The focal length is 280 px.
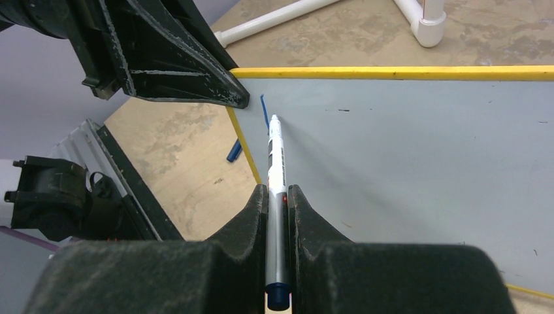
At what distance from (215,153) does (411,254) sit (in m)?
0.45

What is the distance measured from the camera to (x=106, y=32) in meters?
0.16

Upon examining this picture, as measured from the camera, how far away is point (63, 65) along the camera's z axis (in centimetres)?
53.3

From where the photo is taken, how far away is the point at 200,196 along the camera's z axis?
43.0 centimetres

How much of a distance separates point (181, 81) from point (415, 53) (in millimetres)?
373

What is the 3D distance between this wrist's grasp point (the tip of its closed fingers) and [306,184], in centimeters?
10.5

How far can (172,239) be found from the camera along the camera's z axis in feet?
1.35

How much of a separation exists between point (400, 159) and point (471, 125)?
0.05 m

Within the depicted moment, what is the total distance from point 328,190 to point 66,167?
0.34 meters

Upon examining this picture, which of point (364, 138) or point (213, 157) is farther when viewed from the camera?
point (213, 157)

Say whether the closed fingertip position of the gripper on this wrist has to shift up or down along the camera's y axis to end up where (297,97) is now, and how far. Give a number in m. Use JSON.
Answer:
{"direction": "up", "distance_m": 0.069}

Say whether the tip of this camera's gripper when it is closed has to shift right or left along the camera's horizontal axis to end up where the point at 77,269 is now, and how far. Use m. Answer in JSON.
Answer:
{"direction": "left", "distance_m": 0.021}

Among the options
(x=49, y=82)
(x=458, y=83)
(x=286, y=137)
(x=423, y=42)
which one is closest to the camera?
(x=458, y=83)

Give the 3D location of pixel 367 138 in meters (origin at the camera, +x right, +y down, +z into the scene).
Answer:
(0.057, -0.015, 0.190)

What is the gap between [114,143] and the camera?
56.3 cm

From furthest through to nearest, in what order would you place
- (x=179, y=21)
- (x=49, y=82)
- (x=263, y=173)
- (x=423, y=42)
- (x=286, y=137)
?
1. (x=49, y=82)
2. (x=423, y=42)
3. (x=263, y=173)
4. (x=286, y=137)
5. (x=179, y=21)

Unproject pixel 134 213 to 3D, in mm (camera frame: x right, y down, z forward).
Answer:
(-235, 84, 450)

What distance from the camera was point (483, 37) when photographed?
40.5 centimetres

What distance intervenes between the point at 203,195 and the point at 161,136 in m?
0.17

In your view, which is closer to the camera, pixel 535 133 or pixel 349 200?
pixel 535 133

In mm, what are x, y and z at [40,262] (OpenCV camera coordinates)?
(-397, 167, 460)

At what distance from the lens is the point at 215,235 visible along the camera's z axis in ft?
0.28

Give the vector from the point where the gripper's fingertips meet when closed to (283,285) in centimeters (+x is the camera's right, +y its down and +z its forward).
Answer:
(0.2, 1.7, -4.9)

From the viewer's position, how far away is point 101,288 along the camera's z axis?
31 millimetres

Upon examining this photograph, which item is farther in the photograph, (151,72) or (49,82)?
(49,82)

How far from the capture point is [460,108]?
0.500 feet

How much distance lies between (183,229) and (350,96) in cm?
33.2
